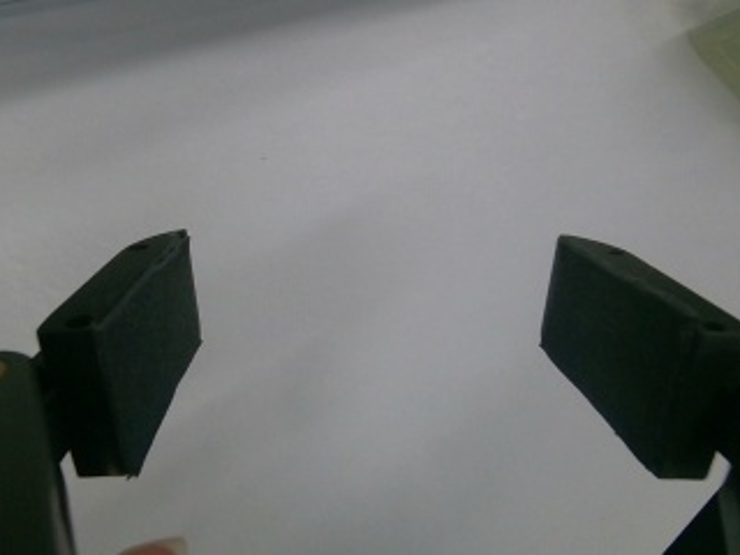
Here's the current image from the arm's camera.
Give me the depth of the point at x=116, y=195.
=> About 0.171 m.
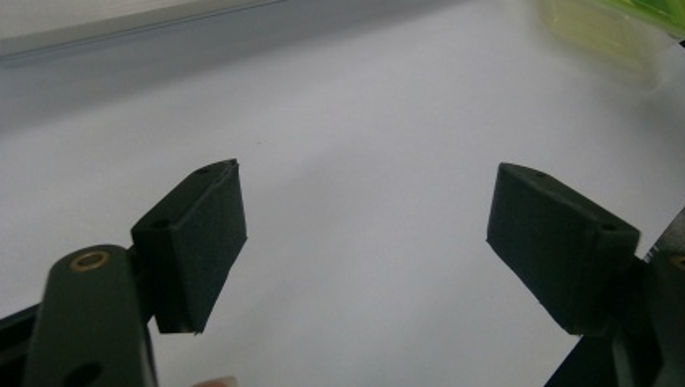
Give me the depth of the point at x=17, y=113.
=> About 0.177 m.
